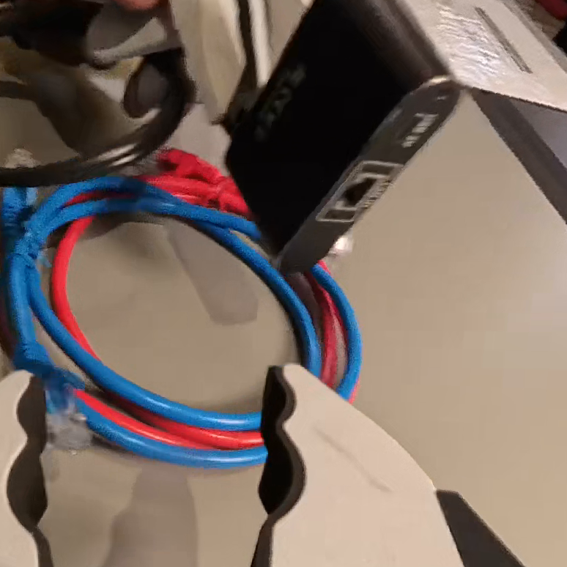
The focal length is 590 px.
range to the paper sheet at (508, 46): 26.3 inches
camera proximity the switch at (333, 122) vs the spot at (242, 239): The switch at (333, 122)
farther object (the spot at (173, 376) | the spot at (362, 527)): The spot at (173, 376)
the spot at (296, 400)-the spot at (498, 528) closer to camera: The spot at (296, 400)
